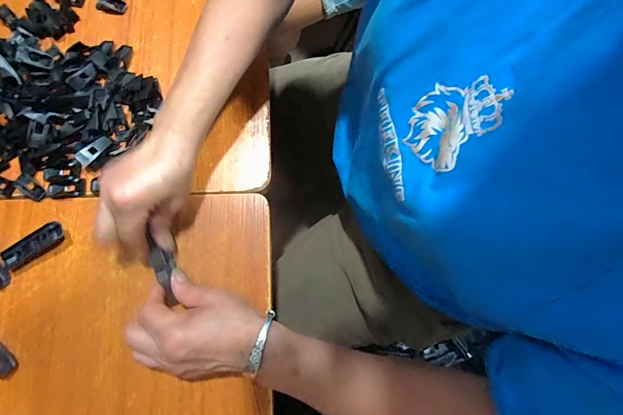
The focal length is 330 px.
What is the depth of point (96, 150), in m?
0.365
